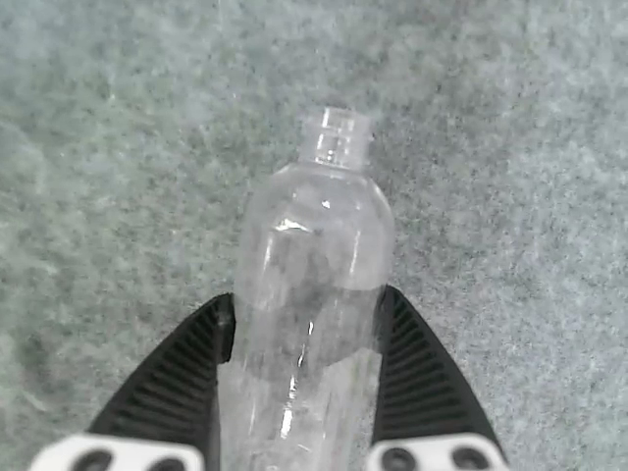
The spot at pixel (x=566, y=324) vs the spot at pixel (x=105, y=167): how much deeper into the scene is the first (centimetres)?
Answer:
~5.3 centimetres
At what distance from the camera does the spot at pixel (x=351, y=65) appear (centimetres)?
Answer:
~13.8 centimetres
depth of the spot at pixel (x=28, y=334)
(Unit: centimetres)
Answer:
~12.9 centimetres
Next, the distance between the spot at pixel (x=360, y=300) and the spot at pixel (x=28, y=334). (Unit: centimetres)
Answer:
~9.8 centimetres
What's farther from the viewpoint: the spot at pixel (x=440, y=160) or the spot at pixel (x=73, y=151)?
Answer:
the spot at pixel (x=440, y=160)
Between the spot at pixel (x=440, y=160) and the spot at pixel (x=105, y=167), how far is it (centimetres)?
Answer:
~10.5 centimetres
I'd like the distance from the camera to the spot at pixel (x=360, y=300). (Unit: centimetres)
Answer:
~13.9 centimetres
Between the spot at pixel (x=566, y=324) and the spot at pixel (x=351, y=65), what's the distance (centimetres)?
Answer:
~13.2 centimetres
